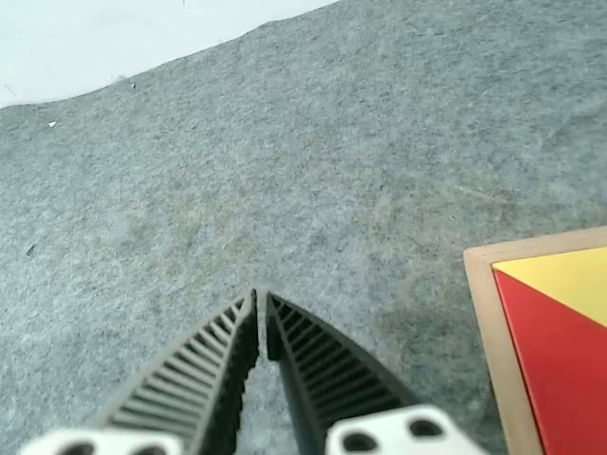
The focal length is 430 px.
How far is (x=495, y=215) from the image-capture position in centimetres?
19.1

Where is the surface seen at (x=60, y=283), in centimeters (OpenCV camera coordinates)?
(-16.0, 3.4, 28.4)

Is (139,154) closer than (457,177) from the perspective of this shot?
No

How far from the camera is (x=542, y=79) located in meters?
0.22

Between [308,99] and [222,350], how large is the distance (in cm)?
22.5

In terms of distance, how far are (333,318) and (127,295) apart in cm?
13.3

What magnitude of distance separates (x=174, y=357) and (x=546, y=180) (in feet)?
0.57

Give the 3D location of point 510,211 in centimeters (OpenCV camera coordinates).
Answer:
(9.1, -0.9, 18.9)

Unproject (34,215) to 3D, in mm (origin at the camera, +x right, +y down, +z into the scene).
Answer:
(-213, -13, 341)

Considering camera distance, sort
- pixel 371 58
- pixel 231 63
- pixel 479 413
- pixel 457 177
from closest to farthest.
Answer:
1. pixel 479 413
2. pixel 457 177
3. pixel 371 58
4. pixel 231 63

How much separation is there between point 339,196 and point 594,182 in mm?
115

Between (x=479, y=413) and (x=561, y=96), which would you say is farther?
(x=561, y=96)

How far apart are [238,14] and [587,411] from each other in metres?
0.37

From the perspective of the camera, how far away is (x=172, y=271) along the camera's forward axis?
250mm

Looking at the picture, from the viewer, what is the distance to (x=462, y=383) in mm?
160

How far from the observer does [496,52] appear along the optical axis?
245 millimetres

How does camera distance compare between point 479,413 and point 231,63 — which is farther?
point 231,63

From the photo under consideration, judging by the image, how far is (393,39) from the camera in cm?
28.8

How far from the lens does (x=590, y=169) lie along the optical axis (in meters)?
0.18

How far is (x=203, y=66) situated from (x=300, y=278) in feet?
0.79

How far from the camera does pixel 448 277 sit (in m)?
0.18

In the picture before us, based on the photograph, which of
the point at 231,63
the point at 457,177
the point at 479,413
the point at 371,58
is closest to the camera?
the point at 479,413

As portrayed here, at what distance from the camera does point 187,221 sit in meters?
0.27
